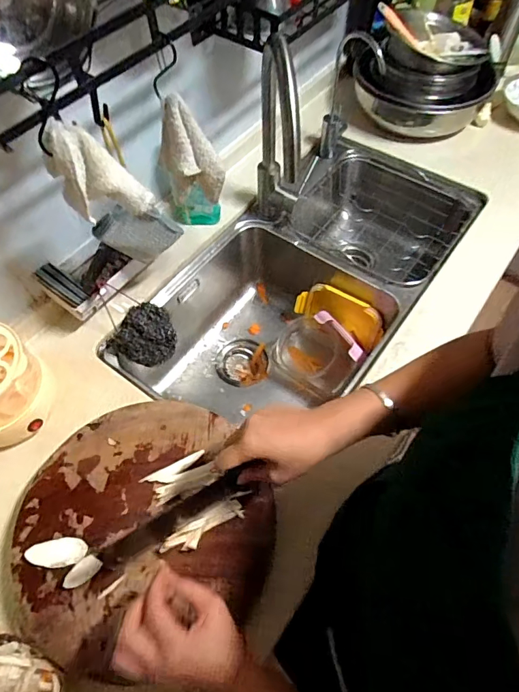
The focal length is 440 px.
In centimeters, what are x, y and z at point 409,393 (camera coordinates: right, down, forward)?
(16.2, 5.1, 48.0)

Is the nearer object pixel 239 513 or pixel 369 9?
pixel 239 513

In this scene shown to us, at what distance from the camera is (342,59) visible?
101.8 centimetres

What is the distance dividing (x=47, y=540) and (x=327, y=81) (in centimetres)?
106.2

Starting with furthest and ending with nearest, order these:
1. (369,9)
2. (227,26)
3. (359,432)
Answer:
(369,9)
(227,26)
(359,432)

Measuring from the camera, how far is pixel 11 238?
0.641m

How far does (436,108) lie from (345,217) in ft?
0.894

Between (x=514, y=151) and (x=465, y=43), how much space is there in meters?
0.240

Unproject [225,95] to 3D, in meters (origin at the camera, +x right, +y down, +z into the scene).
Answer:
(-0.064, -0.468, 0.825)

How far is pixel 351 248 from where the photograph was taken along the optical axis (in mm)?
1026

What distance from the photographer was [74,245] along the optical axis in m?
0.709

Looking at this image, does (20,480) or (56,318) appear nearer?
(20,480)

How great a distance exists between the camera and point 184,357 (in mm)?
941

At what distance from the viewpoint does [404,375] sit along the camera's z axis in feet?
1.586

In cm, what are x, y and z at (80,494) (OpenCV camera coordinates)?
(-23.1, 19.1, 57.1)

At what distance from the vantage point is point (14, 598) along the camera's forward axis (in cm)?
51.1

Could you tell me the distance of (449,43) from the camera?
893 mm

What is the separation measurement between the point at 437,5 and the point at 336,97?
0.264m

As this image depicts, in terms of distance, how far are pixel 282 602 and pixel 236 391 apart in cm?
44.9

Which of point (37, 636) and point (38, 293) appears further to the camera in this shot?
point (38, 293)

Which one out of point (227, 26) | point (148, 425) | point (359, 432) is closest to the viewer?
point (359, 432)

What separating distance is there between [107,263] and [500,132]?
88.1 centimetres

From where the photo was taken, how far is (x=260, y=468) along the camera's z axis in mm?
476
